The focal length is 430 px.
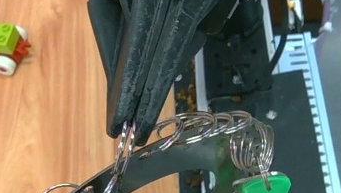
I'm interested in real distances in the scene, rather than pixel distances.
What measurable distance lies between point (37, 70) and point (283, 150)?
1.014ft

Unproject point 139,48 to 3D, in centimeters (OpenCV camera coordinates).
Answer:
(-1.0, -1.5, 13.7)

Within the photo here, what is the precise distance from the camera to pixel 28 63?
1.802ft

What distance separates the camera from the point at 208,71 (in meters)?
0.50

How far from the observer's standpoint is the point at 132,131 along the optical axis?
0.14 metres

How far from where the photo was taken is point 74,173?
46.2 cm

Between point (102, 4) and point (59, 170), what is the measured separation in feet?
1.05

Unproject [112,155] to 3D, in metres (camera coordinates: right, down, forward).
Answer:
(-0.064, 0.065, 0.468)

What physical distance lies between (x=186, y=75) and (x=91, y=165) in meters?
0.15

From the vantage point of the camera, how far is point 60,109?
0.51 m

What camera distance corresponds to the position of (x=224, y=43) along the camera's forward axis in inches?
20.29

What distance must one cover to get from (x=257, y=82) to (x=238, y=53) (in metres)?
0.04

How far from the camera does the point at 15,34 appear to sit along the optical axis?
0.53m

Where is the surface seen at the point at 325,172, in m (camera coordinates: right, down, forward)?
(0.147, 0.074, 0.435)

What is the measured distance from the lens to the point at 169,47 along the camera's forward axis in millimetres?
139

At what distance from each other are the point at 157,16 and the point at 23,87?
43.0 centimetres

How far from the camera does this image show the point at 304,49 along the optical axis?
0.51 meters

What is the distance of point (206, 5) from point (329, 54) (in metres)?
0.39
